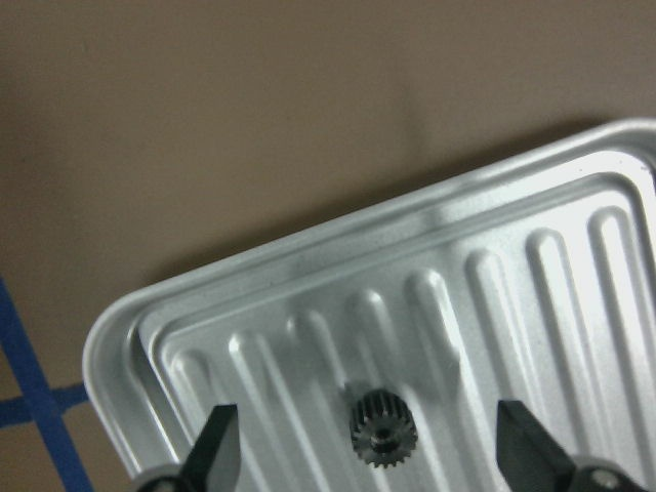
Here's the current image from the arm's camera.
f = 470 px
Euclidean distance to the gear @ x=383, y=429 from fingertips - 0.009 metres
